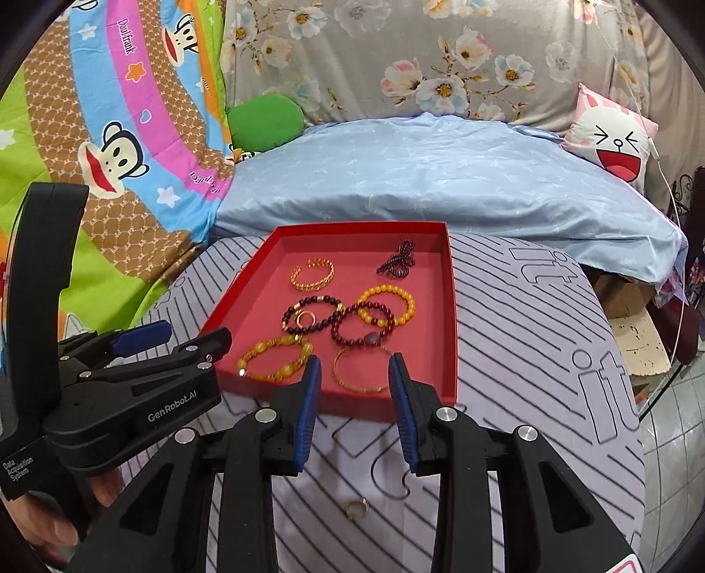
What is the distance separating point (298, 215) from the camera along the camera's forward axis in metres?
0.506

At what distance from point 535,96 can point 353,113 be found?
814 millimetres

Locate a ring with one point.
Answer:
(357,507)

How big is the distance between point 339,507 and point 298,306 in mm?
222

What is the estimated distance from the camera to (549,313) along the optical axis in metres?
0.253

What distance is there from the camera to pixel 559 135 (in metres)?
0.735

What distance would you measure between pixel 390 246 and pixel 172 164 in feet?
1.979

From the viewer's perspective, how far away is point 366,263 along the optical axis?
36.5 centimetres

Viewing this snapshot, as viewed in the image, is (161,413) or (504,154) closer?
(161,413)

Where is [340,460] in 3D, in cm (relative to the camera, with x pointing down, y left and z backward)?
(13.0, 1.1, -18.8)

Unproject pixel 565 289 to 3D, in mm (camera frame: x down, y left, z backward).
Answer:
(-9, -274, -275)

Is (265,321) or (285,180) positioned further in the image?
(285,180)

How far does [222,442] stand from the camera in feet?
0.227

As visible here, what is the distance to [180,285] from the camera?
16.18 inches

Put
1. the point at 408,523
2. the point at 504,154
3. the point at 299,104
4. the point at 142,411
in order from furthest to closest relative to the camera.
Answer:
the point at 299,104, the point at 504,154, the point at 408,523, the point at 142,411

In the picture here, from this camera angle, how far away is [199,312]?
1.139ft

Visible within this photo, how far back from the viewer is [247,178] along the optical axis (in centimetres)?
66.6

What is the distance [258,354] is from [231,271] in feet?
0.647
